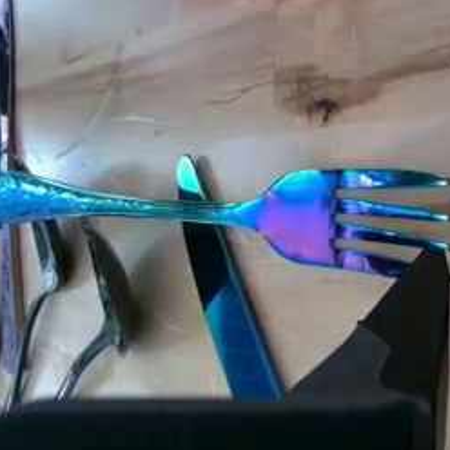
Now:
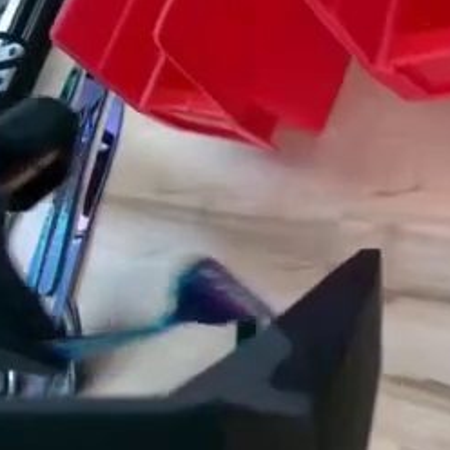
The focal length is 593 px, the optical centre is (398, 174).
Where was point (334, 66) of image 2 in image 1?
out of view
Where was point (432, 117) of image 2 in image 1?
out of view
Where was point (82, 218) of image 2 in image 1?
[4, 130]
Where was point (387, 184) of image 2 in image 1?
out of view
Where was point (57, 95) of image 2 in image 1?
out of view
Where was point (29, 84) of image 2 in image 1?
out of view
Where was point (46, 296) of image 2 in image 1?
out of view
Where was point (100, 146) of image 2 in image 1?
[0, 36]
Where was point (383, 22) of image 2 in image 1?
out of view
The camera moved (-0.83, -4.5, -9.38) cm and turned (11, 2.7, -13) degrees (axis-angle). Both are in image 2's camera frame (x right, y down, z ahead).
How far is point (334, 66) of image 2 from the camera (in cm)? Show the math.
In image 1: out of view, so can't triangulate
Depth by eye ~ 29.1 cm
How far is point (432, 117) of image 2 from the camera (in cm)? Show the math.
In image 1: out of view, so can't triangulate
Depth by eye ~ 25.9 cm
